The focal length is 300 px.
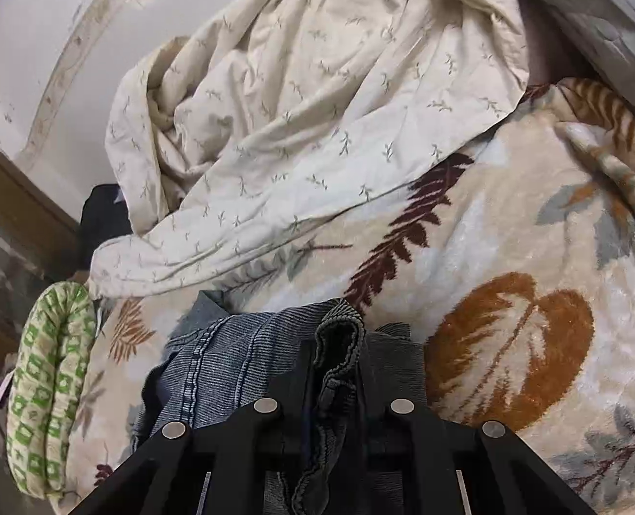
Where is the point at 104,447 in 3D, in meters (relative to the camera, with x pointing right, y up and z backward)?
(-0.295, -0.252, -0.261)

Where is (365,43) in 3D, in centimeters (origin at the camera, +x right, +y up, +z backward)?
(4.8, 23.1, -25.4)

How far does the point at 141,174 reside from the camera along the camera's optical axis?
380mm

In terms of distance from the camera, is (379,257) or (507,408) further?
(379,257)

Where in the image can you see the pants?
(234, 360)

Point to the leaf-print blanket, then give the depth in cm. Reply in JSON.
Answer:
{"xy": [552, 335], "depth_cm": 13.9}

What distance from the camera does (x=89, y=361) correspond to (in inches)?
16.98

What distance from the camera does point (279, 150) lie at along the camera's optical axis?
13.12 inches

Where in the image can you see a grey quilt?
[624,43]

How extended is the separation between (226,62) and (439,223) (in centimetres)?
33.1

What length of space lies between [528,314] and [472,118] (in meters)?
0.179

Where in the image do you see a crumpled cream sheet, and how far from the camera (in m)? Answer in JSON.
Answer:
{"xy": [308, 117], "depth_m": 0.301}

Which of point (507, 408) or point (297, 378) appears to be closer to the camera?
point (297, 378)

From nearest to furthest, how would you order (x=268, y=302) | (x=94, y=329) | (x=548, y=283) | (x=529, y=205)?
(x=548, y=283)
(x=529, y=205)
(x=268, y=302)
(x=94, y=329)

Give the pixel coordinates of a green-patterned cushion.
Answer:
(49, 385)

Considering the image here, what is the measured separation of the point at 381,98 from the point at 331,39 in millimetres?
103

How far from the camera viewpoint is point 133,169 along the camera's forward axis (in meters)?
0.377

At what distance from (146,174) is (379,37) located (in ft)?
1.196

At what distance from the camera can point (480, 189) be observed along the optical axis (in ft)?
0.704

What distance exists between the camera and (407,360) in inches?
5.57

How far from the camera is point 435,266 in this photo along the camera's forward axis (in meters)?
0.211

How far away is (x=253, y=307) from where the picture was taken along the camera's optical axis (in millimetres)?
286
